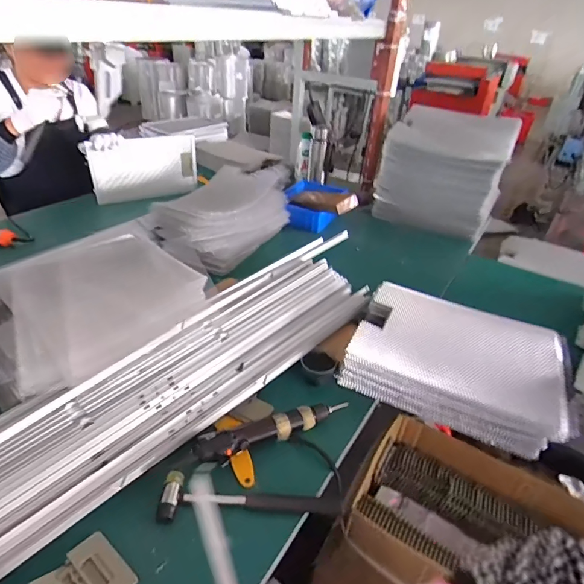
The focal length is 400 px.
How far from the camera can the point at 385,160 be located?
1194 mm

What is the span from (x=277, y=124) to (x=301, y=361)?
2085 millimetres

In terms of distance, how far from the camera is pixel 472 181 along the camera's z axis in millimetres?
1074

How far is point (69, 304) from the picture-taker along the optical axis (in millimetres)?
650

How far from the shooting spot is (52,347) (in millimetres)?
580

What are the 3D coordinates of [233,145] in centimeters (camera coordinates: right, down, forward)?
(-26.6, -66.5, 181.0)

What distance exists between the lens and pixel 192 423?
2.005 ft

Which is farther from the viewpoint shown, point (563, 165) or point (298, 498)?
point (563, 165)

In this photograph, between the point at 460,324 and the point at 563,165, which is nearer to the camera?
the point at 460,324

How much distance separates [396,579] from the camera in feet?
2.02

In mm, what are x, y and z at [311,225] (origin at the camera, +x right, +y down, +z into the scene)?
(58, -196, 1175)

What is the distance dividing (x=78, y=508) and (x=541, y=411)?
681 millimetres

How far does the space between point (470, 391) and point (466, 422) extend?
15.0cm

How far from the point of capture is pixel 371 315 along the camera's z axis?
0.80 metres

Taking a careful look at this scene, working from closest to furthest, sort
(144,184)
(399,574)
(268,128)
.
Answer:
1. (399,574)
2. (144,184)
3. (268,128)

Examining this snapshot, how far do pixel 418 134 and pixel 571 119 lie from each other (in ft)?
4.02

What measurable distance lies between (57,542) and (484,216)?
1.14 meters

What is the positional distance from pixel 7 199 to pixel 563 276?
5.800 feet

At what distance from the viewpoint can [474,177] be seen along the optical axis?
1.06 metres

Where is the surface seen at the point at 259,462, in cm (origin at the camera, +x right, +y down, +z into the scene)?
(-4.9, 25.3, 59.3)

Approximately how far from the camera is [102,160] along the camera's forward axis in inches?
47.40

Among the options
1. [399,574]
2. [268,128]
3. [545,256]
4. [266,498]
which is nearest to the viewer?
[266,498]

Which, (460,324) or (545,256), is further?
(545,256)
